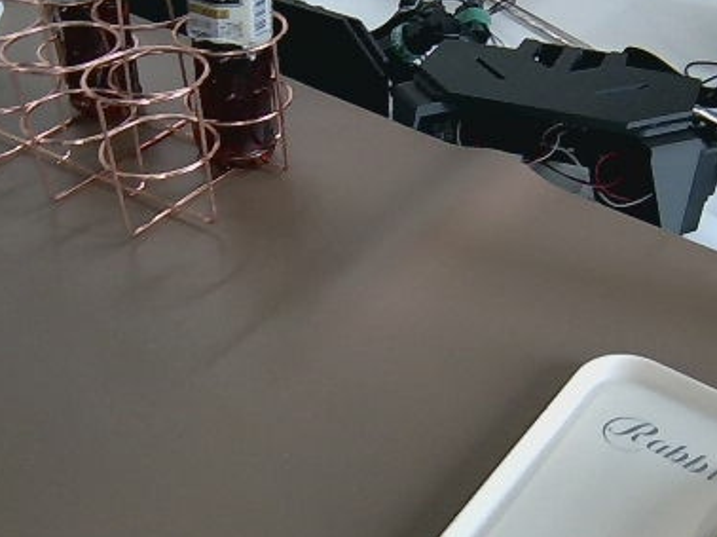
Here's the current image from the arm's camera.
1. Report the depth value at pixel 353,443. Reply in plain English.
Maybe 502 millimeters.
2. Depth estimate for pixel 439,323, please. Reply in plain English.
Close to 576 millimeters.
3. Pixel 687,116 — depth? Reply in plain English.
Roughly 728 millimeters from the viewpoint.
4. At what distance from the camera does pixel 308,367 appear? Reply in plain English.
The depth is 550 millimeters.
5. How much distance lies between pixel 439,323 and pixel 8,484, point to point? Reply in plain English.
My estimate is 274 millimeters.
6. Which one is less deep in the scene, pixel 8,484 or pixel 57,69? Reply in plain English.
Closer: pixel 8,484
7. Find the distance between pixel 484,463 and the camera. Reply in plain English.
Its depth is about 487 millimeters.
